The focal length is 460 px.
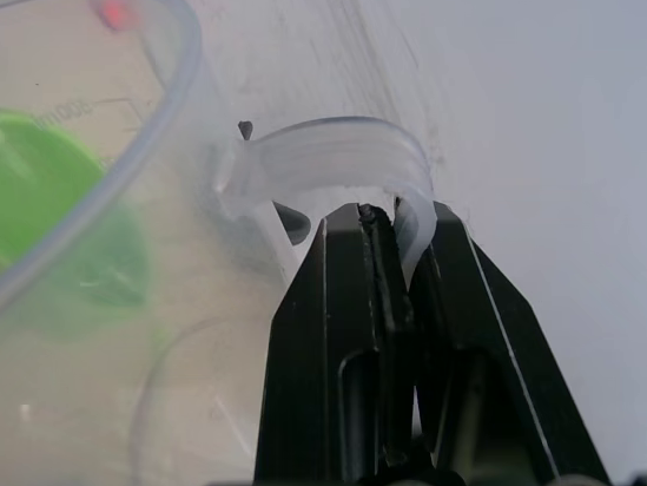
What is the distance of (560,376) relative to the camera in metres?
0.062

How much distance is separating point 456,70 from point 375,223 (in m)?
0.598

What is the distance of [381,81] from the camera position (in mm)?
677

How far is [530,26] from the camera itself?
536 millimetres

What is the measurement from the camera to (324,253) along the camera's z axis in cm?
6.8

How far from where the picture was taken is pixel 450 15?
0.584m

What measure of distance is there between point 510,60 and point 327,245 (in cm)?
59.6

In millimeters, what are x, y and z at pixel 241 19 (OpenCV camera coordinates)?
(-115, -313, 648)

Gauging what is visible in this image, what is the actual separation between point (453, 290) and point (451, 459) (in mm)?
26

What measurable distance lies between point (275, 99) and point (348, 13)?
161mm

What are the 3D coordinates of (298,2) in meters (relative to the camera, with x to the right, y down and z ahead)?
(-0.034, -0.337, 0.644)

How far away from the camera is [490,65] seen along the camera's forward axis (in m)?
0.582

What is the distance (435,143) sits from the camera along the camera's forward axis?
636 millimetres

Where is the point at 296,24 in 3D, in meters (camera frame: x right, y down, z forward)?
(-0.038, -0.311, 0.654)

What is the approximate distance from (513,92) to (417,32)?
0.154 meters

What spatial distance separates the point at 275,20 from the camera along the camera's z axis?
65.1cm

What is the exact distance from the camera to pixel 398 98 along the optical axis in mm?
663

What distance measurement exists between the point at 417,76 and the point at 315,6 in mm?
175
